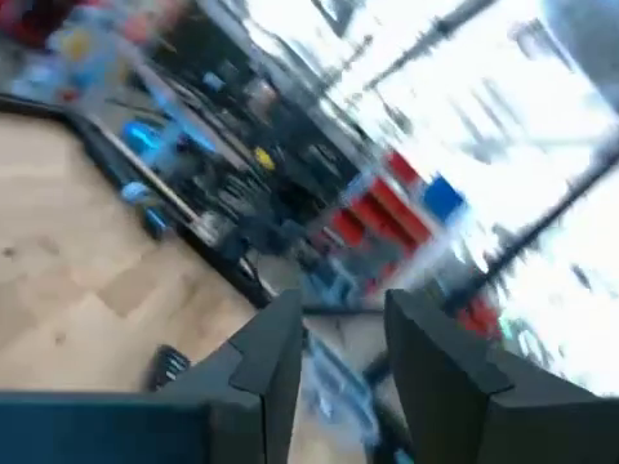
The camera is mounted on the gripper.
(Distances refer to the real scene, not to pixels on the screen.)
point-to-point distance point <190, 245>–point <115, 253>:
23 cm
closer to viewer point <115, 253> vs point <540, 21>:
Point <115, 253>
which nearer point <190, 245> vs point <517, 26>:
Point <190, 245>
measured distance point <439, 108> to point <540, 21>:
74 cm
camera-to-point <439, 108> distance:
280 cm
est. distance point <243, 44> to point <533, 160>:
208 cm
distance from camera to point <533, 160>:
261 cm
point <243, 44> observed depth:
293 cm
